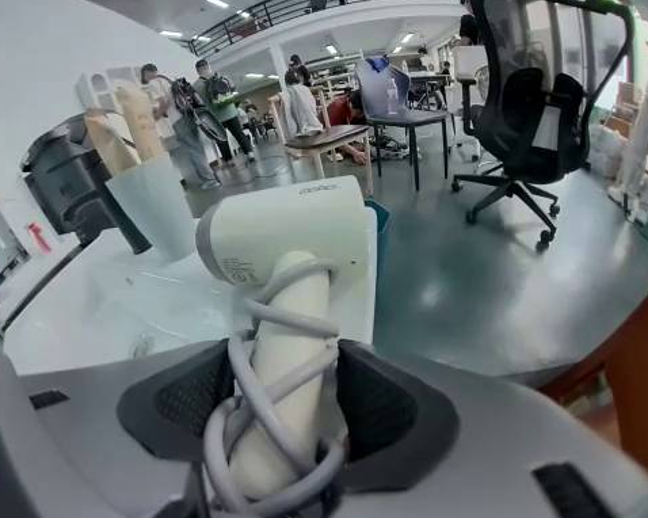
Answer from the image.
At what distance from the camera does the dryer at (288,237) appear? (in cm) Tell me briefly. Roughly 10.7 cm from the viewpoint.
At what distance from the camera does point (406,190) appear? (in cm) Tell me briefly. Roughly 122.4 cm from the viewpoint.
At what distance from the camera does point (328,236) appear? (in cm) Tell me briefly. Roughly 10.8 cm from the viewpoint.
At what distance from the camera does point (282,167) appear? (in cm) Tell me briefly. Roughly 211.9 cm from the viewpoint.
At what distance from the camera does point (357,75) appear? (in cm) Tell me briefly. Roughly 99.6 cm from the viewpoint.
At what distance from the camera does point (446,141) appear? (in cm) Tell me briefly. Roughly 113.4 cm from the viewpoint.
